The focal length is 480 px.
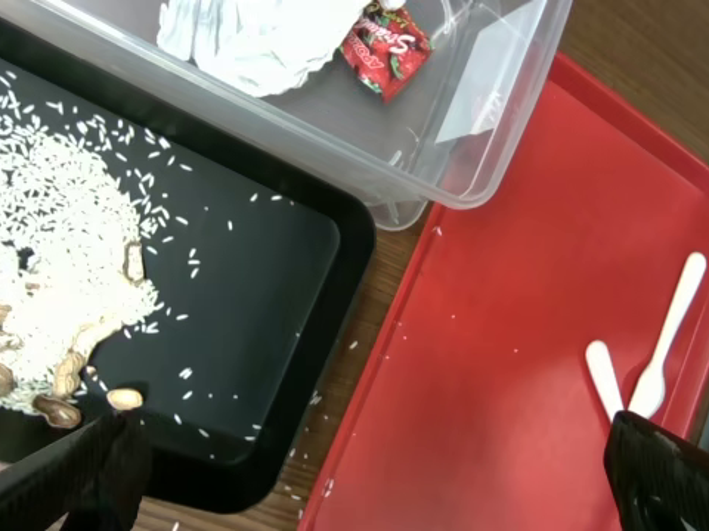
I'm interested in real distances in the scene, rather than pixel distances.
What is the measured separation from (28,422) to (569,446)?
36.5 cm

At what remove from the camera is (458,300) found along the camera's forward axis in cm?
33.5

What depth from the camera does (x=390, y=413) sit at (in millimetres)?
323

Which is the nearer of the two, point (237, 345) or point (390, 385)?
point (237, 345)

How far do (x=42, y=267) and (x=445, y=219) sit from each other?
0.241m

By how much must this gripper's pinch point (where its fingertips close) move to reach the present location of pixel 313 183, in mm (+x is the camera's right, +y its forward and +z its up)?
(-27, 182, 81)

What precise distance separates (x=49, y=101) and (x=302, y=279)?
166mm

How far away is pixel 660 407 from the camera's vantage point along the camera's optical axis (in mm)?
399

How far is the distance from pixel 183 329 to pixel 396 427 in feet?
0.501

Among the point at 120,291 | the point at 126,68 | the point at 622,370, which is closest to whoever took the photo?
the point at 126,68

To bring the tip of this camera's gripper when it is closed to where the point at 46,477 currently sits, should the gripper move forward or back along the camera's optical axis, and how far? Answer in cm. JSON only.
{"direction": "back", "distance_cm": 2.5}

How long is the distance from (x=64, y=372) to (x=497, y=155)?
0.252 metres

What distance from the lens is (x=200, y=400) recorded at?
287mm

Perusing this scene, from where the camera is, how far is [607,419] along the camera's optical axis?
0.380 meters

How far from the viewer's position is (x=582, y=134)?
14.29 inches

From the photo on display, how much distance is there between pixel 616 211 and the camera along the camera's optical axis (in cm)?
37.6

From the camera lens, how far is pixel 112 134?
0.880ft

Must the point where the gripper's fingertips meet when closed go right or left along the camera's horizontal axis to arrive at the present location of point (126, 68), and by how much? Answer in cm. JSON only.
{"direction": "left", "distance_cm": 10.5}

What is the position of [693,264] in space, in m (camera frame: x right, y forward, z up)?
(0.292, 0.395, 0.001)

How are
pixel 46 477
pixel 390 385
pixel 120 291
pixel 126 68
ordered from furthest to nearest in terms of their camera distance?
1. pixel 390 385
2. pixel 120 291
3. pixel 126 68
4. pixel 46 477

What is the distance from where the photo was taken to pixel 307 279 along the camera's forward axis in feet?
0.997

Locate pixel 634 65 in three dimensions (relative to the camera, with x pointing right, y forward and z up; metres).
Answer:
(0.231, 0.382, 0.165)

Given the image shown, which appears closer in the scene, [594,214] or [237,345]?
[237,345]

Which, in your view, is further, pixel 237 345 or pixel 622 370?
pixel 622 370

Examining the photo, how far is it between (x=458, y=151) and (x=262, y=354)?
16.8 centimetres

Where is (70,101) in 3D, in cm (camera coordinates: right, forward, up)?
(-15.1, 26.2, 8.8)

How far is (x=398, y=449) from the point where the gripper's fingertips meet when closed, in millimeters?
250
